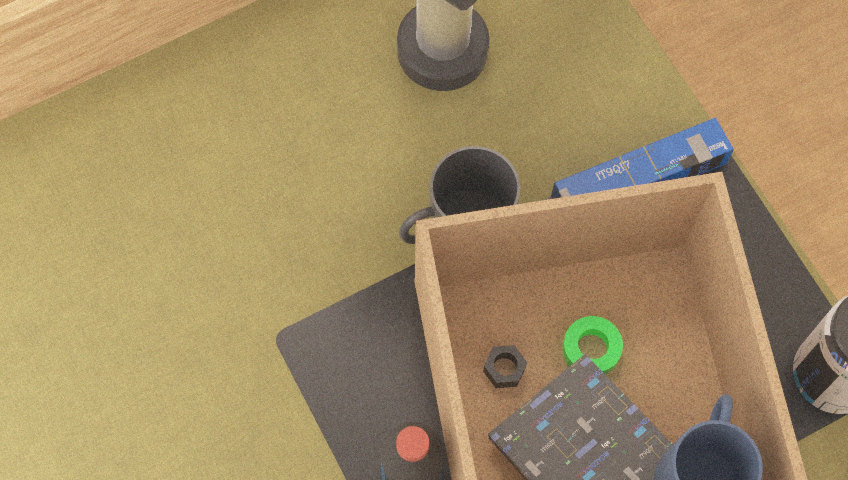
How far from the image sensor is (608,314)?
5.059 feet

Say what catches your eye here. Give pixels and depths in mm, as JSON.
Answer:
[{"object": "box", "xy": [655, 162], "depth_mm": 1568}, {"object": "nut", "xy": [507, 354], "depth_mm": 1510}]

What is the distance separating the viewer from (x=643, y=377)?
151.7 cm

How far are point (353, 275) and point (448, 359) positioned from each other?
0.798ft

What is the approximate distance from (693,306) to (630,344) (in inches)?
3.16

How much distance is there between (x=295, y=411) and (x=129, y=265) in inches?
9.46

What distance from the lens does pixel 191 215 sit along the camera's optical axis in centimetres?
158.2

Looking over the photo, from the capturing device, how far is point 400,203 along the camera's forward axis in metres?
1.590

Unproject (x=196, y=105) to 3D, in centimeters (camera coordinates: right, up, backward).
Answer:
(-25.2, 14.9, -163.0)

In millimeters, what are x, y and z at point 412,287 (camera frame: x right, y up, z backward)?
(-12, -50, -1553)

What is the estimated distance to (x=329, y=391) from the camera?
151.1 cm

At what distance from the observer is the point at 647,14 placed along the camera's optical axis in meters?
2.752

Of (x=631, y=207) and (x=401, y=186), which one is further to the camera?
(x=401, y=186)

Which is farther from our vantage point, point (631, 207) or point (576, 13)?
point (576, 13)

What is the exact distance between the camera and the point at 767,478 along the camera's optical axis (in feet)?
4.589

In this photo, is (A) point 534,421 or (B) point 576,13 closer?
(A) point 534,421

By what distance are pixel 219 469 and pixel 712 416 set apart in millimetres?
491

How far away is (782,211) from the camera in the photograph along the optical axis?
260.8 cm
